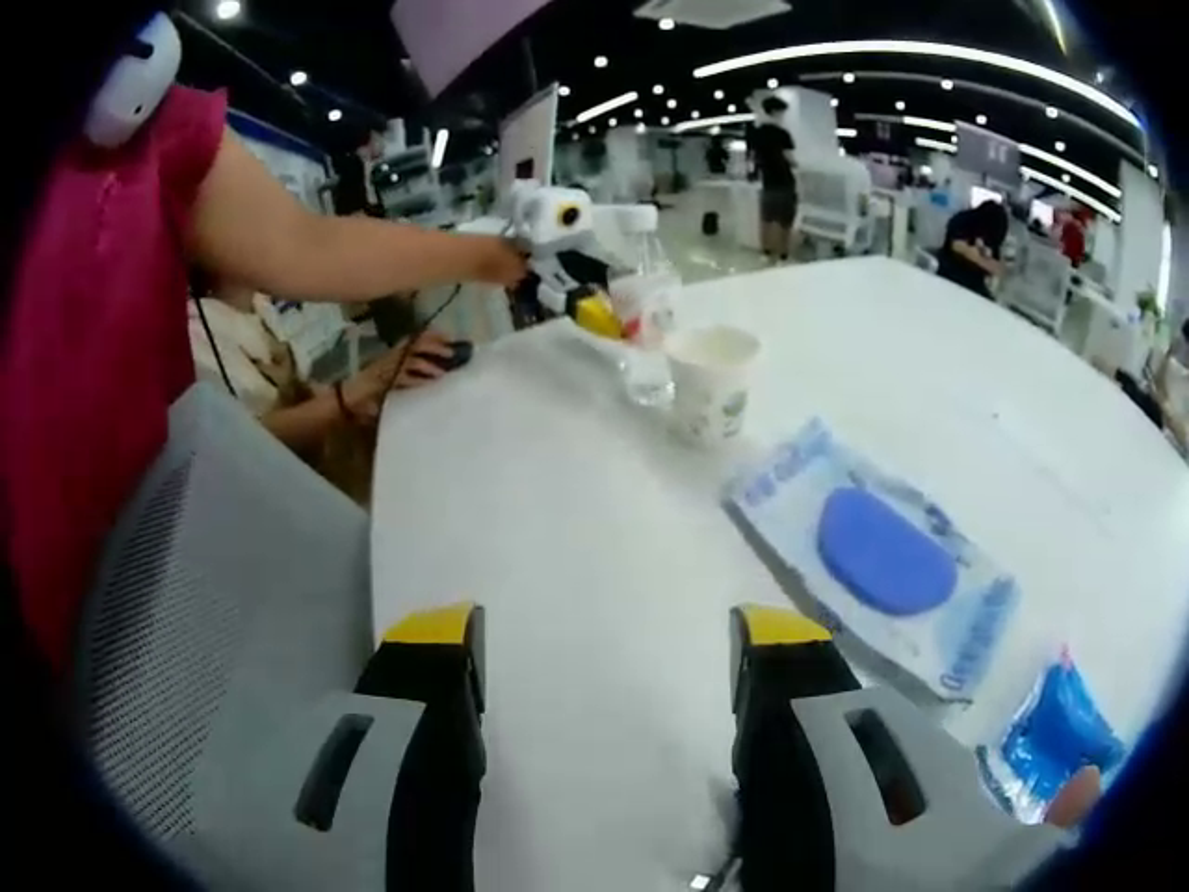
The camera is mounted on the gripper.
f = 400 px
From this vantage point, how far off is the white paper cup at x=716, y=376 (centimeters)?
Roughly 25.4 cm.
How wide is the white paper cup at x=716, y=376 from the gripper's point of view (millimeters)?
Roughly 53 mm.
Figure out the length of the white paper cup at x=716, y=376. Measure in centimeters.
Roughly 9.1 cm.
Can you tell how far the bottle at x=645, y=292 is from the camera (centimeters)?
Roughly 30.0 cm.
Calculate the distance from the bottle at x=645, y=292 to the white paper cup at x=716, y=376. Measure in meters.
Roughly 0.097 m.
